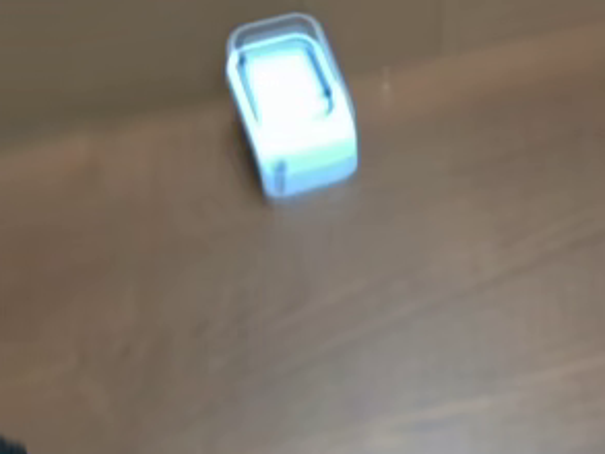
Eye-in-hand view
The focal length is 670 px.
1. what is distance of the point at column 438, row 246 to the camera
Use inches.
Looks like 22.2 in.
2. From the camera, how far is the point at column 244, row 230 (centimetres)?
59.1 cm from the camera.
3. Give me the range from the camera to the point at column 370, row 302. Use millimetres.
Somewhere near 536 mm.
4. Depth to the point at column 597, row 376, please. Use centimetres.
Looks like 48.3 cm.
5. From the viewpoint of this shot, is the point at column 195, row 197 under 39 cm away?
no
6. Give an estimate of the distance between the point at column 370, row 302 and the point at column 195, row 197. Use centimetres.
Just about 19.4 cm.
